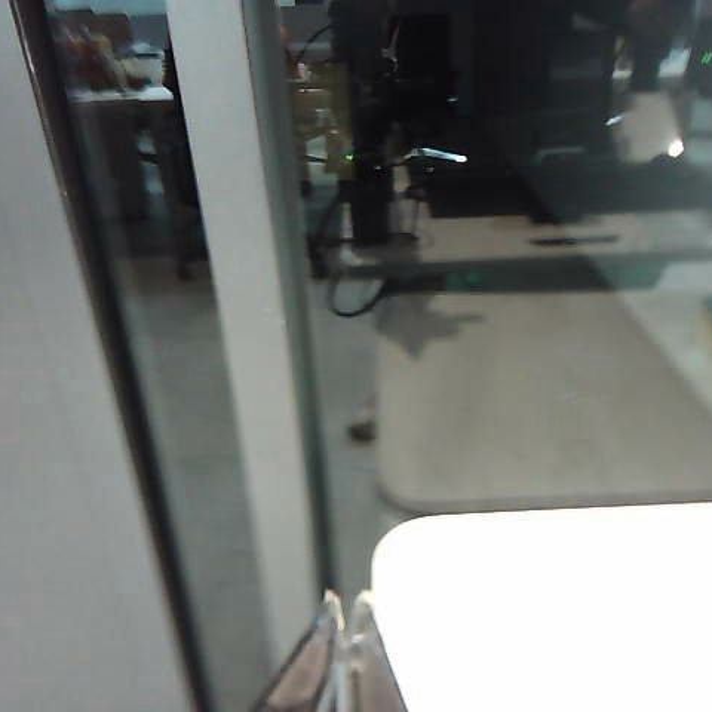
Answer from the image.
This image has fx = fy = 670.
gripper to the frame bar at [245, 297]: go left or go right? Tell me briefly. Answer: Confirmed: left.
Approach-axis distance from fingertips to the frame bar at [245, 297], please. Tell me briefly. Answer: 10.9 inches ahead.
